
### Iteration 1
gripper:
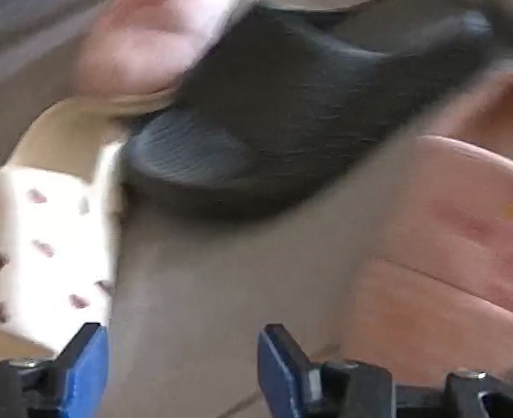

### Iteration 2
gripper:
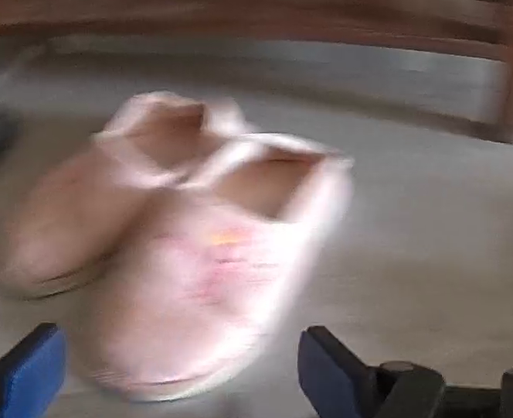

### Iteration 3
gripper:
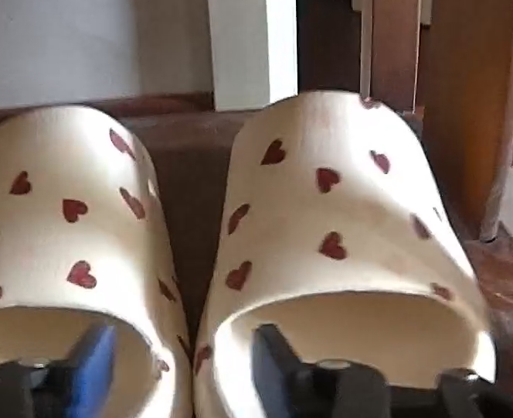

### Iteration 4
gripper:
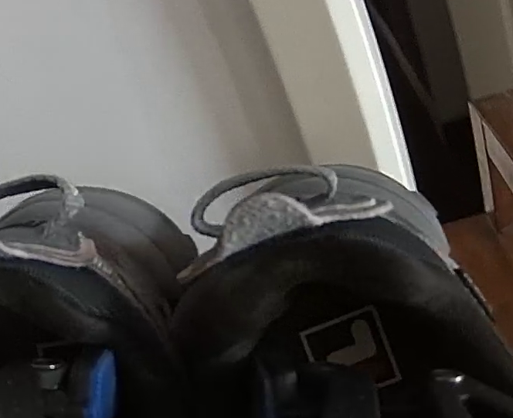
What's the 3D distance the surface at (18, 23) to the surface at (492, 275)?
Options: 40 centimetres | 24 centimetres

40 centimetres

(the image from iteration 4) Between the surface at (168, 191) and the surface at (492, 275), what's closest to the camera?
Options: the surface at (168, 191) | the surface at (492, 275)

the surface at (492, 275)

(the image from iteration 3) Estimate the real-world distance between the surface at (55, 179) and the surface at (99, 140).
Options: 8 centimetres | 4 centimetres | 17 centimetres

4 centimetres

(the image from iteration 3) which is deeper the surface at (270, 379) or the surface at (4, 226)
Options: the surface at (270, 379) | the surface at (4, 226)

the surface at (4, 226)

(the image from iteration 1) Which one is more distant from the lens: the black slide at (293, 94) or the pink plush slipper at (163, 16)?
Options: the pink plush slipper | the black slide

the pink plush slipper

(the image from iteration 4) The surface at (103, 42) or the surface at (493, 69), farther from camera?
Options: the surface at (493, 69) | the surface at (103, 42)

the surface at (493, 69)

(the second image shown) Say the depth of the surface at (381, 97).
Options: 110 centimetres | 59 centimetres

59 centimetres

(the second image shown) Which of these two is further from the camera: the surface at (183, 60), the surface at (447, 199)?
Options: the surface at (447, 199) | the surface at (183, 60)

the surface at (183, 60)

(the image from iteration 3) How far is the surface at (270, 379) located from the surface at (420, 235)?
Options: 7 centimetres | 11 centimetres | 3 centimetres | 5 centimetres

7 centimetres

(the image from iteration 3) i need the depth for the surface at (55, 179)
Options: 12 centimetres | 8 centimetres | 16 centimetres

16 centimetres

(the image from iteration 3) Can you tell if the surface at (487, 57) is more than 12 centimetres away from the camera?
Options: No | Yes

Yes

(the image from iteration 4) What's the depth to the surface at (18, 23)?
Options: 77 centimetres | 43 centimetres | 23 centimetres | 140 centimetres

43 centimetres

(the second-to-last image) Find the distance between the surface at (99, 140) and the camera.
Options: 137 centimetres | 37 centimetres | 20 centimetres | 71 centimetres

20 centimetres

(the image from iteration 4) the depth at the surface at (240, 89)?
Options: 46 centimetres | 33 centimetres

46 centimetres

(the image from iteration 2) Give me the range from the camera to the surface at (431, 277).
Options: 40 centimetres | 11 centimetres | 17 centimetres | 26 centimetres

40 centimetres

